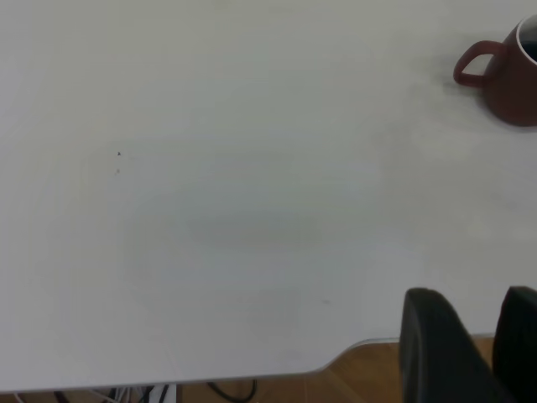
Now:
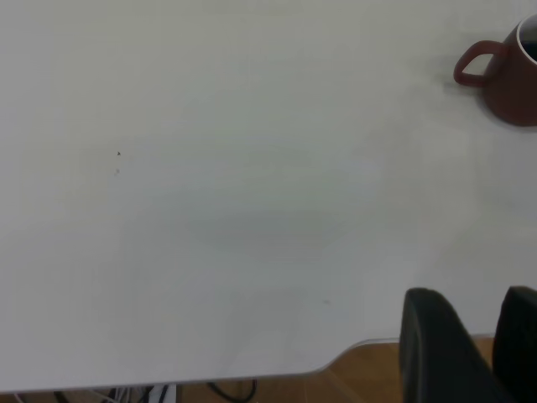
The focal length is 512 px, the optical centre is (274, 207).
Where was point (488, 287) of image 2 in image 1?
[488, 287]
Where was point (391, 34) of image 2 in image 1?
[391, 34]
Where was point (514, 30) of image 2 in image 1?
[514, 30]
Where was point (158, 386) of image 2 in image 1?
[158, 386]
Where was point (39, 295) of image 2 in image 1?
[39, 296]
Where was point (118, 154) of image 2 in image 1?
[118, 153]
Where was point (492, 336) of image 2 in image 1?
[492, 336]
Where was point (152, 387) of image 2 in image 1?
[152, 387]
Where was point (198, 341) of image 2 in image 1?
[198, 341]
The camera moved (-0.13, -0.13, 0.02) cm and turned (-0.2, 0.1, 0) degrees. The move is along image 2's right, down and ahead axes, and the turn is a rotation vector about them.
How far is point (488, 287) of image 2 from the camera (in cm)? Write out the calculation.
Same point in image 1: (488, 287)
Lens distortion: small
Corrected for the turn = (488, 287) rotated by (0.2, -0.1, 0) degrees = (487, 285)
Parallax in y = 285 - 287 = -2 px, too small to triangulate
Estimated depth ≈ 48.3 cm
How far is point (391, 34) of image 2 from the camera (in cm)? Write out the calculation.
Same point in image 1: (391, 34)
Lens distortion: small
Corrected for the turn = (391, 34) rotated by (0.2, -0.1, 0) degrees = (390, 32)
Parallax in y = 32 - 34 = -2 px, too small to triangulate
Estimated depth ≈ 61.5 cm
